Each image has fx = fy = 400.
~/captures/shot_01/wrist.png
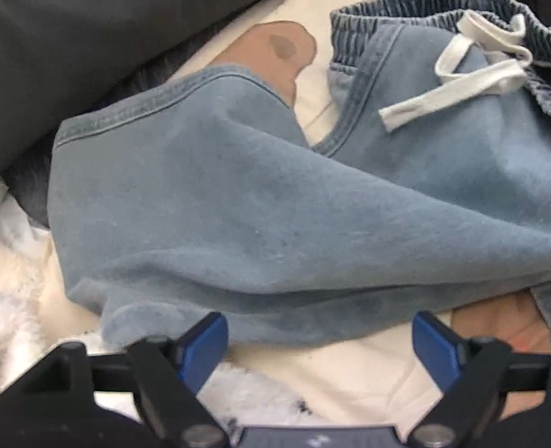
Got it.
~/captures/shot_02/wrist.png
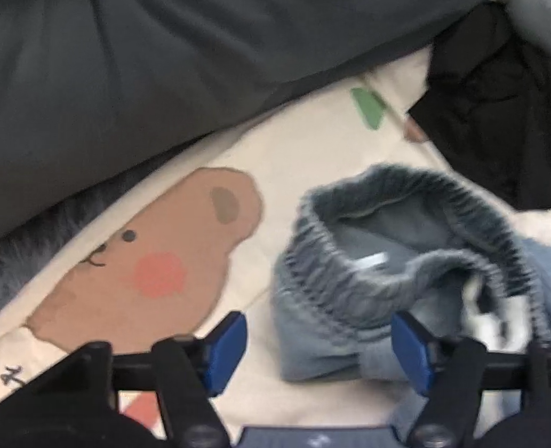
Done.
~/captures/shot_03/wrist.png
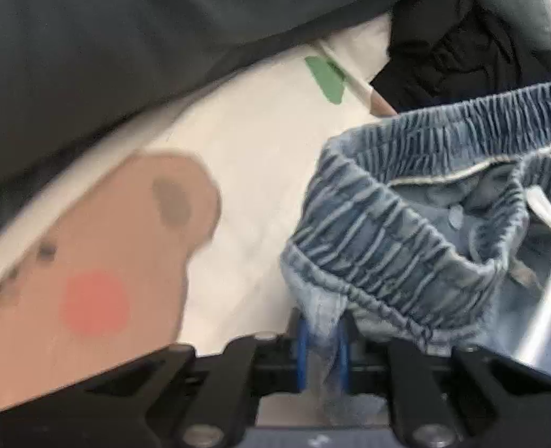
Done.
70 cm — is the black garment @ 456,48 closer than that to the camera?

yes

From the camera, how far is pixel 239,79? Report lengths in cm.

30.2

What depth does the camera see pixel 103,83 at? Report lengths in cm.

20.3

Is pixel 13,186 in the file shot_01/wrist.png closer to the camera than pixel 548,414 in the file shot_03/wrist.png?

no

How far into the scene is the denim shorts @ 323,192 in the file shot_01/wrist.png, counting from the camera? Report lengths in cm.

19.4

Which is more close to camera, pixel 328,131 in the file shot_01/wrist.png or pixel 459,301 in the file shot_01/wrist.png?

pixel 459,301 in the file shot_01/wrist.png

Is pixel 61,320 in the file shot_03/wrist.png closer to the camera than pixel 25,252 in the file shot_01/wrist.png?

yes

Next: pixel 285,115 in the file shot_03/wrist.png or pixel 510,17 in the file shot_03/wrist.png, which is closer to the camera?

pixel 285,115 in the file shot_03/wrist.png

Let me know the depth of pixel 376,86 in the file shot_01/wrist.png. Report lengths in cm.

24.4

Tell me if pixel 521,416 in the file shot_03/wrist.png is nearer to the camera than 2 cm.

no

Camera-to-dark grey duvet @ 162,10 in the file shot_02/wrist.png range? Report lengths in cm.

21.0

